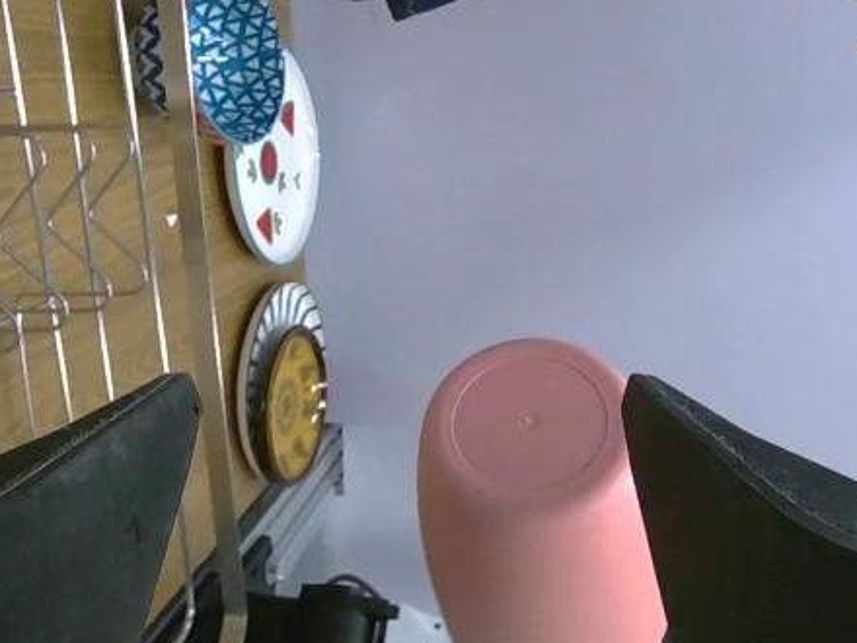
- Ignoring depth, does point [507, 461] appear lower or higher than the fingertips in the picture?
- In the picture, point [507, 461] appears lower than the fingertips.
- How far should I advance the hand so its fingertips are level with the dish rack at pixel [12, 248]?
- The dish rack at pixel [12, 248] is 0.200 meters ahead.
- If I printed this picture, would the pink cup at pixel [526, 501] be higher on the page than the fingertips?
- No.
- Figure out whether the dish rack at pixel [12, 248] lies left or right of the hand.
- Left, no doubt.
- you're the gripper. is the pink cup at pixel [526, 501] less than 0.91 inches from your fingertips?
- No.
